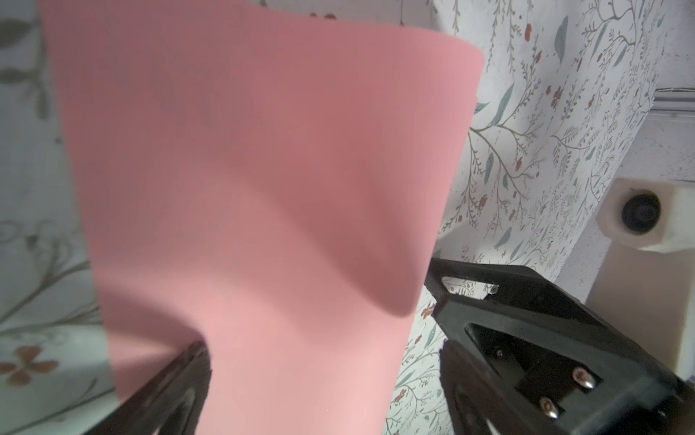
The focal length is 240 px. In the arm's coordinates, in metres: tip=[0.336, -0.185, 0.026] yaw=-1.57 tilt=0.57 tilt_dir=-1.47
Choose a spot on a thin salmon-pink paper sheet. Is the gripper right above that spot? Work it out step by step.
Thin salmon-pink paper sheet: at (266, 135)
Going straight down, the gripper lands at: (294, 310)
Error right in the picture ≈ -0.006 m
Error up in the picture ≈ 0.075 m
Picture right, in the arm's axes = (cos(yaw), sin(yaw)) = (cos(-1.57), sin(-1.57)) = (0.001, -1.000)
Picture up, in the arm's axes = (-sin(yaw), cos(yaw)) = (1.000, 0.001)
Move = error right × picture right + error up × picture up = -0.006 × (0.001, -1.000) + 0.075 × (1.000, 0.001) = (0.075, 0.006) m
Goal = tip + move = (0.336, -0.185) + (0.075, 0.006) = (0.411, -0.179) m
Length of the move = √(0.075² + 0.006²) = 0.075 m
Lined up (within 0.02 m)? 0.075 ≥ 0.02, so no
